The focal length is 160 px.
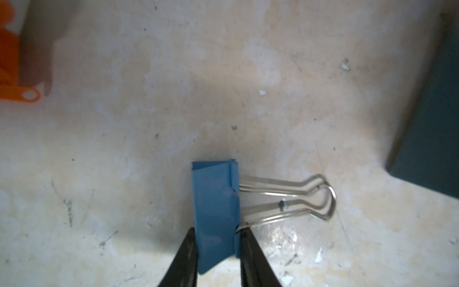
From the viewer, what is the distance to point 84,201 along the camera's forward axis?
10.0cm

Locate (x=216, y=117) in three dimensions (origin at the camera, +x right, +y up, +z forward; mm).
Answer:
(-3, 14, 92)

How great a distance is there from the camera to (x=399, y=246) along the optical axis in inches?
3.82

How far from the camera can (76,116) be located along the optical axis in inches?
3.73

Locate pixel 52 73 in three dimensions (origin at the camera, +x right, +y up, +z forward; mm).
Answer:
(-98, 39, 92)

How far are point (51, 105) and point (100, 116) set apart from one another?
30 millimetres

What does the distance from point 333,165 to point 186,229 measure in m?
0.095

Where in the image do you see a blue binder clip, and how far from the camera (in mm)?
[215,206], 87 mm

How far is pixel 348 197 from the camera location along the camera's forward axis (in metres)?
0.095

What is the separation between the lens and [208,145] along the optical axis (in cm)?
9.4

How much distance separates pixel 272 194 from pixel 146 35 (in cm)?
11.2

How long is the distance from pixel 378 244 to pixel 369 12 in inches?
4.89

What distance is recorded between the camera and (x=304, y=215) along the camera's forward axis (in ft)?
0.317

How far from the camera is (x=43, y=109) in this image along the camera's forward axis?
95mm

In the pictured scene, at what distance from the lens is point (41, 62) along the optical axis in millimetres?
92
